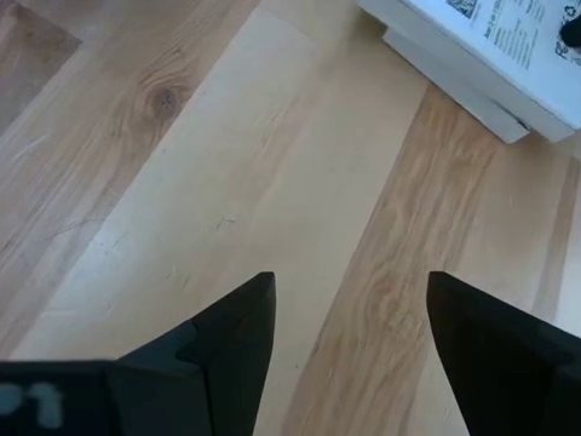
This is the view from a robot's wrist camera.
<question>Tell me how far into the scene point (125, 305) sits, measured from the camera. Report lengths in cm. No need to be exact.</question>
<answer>13 cm</answer>
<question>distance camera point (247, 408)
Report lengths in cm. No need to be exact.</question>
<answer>8 cm</answer>
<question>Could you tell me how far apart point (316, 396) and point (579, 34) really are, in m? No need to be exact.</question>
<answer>0.20 m</answer>
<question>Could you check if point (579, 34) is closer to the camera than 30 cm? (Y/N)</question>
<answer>Y</answer>
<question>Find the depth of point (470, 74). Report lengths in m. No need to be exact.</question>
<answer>0.17 m</answer>
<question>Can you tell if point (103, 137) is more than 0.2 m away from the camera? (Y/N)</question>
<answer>N</answer>
